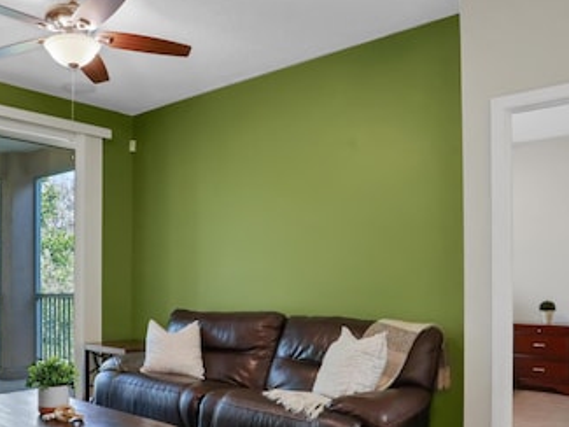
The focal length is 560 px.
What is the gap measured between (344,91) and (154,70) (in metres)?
1.47

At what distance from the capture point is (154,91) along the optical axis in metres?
4.94

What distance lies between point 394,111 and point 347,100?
38 cm

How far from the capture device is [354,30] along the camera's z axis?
390 cm

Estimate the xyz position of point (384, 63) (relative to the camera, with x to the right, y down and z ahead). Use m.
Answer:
(0.64, -0.98, 4.00)

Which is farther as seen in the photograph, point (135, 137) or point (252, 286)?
point (135, 137)

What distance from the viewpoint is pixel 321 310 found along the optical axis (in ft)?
13.6

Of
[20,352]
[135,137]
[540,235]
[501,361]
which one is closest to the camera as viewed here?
[501,361]

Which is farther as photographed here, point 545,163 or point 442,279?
point 545,163

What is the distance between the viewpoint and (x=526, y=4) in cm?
320

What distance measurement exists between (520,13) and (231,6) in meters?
1.55

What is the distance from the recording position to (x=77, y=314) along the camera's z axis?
481 centimetres

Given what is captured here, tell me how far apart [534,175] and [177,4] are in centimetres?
479

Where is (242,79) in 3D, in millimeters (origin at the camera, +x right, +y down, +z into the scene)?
(-370, -1089, 4762)

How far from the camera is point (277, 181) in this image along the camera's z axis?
14.8ft

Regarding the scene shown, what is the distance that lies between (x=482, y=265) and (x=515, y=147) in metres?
4.15

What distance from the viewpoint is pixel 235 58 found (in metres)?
4.29

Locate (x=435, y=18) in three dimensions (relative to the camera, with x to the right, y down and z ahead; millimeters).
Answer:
(897, -1181, 3774)

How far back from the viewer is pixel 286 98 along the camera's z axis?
451 centimetres

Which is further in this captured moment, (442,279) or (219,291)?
(219,291)

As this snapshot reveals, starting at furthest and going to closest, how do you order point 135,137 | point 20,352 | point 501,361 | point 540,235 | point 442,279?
point 540,235
point 135,137
point 20,352
point 442,279
point 501,361

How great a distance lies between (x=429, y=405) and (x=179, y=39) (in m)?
2.87

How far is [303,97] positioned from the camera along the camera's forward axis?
4400 mm
